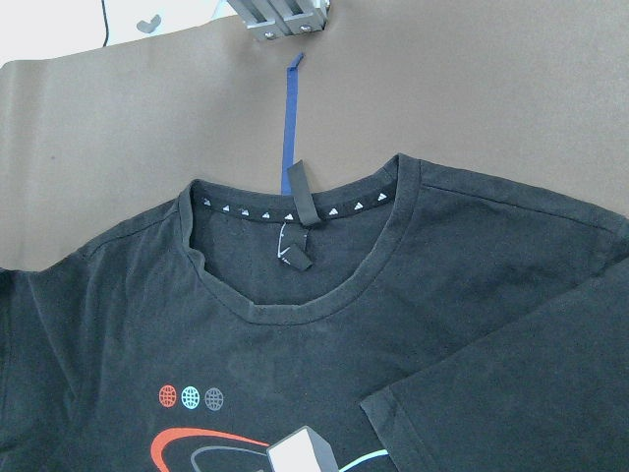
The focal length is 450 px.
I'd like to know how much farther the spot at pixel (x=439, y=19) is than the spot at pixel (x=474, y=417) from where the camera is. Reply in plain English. About 5.2cm.
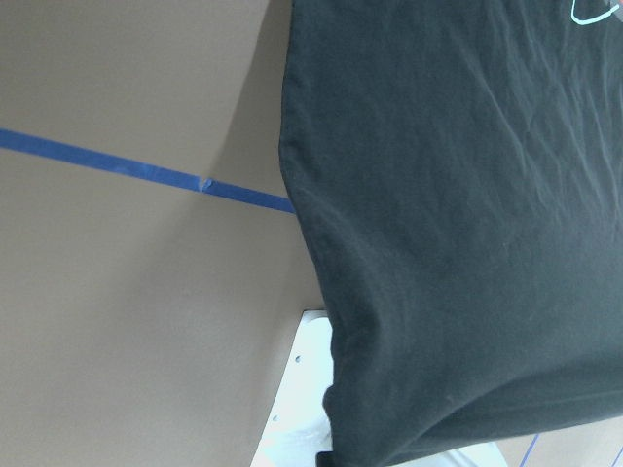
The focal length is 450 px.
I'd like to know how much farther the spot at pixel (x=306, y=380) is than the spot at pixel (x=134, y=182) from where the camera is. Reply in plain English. About 11.5cm.
